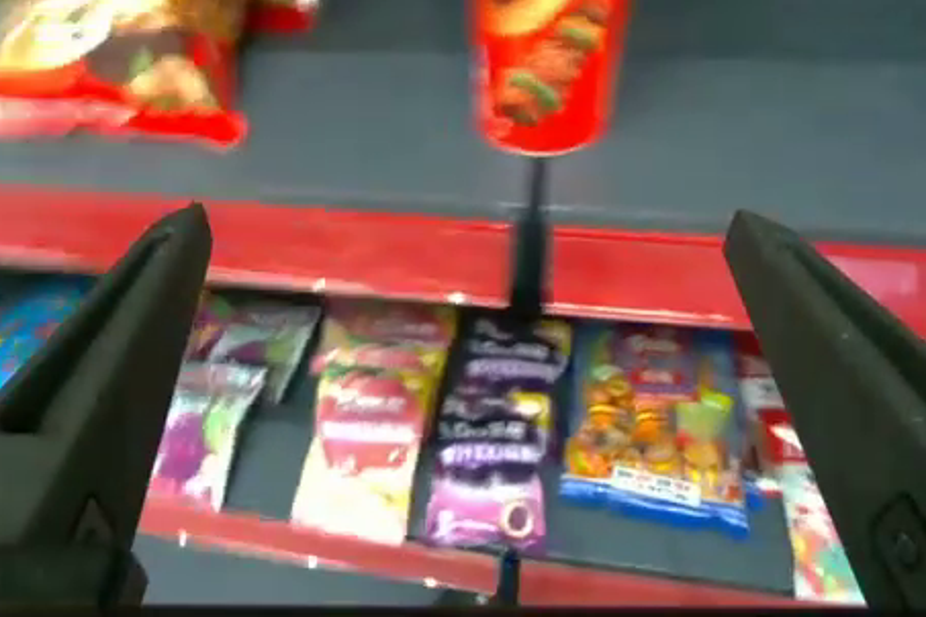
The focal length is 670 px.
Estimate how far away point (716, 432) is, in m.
0.620
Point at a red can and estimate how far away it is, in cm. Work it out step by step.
Location: (552, 9)
Edges: (473, 19), (624, 19)
Span in the image = 624 - 473 = 151 px
True span ≈ 6.5 cm
Distance from the camera = focal length × true span / span in the image = 670 × 6.5 / 151 = 28.8 cm
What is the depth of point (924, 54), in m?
0.368
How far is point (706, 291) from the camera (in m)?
0.285
